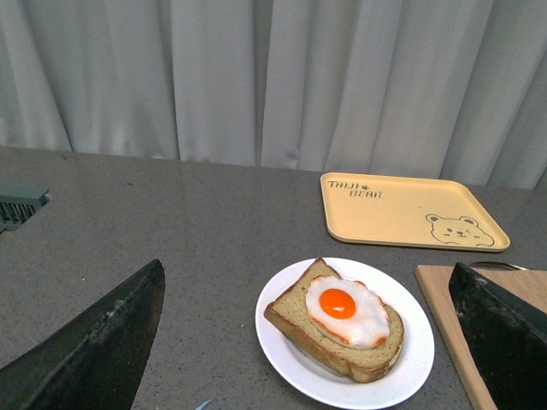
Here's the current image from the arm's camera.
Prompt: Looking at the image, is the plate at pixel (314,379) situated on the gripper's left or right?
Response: Right

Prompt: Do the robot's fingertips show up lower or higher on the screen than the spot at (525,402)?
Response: Higher

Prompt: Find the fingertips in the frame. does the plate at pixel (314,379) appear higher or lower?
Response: Lower

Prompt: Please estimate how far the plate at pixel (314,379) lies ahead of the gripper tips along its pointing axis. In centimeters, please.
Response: 12.5cm

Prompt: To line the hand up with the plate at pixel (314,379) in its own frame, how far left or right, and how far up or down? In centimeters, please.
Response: Right by 3.0cm, then down by 24.2cm

